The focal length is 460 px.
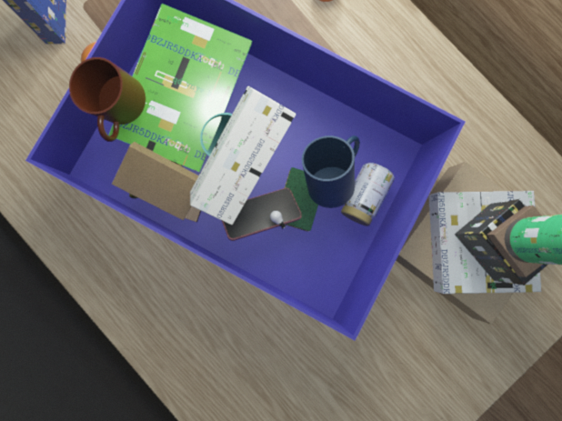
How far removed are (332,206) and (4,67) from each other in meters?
0.715

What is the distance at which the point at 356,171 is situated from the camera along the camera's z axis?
0.923 m

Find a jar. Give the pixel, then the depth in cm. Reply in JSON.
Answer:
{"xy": [368, 194], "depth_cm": 85.5}

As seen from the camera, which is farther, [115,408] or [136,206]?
[136,206]

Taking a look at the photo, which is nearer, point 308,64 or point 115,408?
point 115,408

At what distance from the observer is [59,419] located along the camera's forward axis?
59.9 centimetres

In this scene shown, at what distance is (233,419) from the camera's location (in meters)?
0.873

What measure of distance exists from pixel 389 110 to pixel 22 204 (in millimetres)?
731

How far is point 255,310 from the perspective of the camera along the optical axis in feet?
2.924

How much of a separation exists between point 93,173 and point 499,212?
732 millimetres

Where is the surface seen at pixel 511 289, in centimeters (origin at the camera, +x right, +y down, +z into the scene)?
(39.4, 13.5, 81.8)

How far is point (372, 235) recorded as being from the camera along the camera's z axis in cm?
91.6

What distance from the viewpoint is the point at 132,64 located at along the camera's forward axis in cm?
89.3

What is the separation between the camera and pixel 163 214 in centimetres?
88.6

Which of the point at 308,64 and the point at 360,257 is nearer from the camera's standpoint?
the point at 308,64

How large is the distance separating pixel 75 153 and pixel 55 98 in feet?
0.443

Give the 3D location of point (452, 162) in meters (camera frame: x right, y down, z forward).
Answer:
(0.343, -0.098, 0.944)

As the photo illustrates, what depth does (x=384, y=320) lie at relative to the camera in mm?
910

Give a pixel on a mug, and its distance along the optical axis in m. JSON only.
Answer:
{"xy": [330, 165], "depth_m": 0.872}
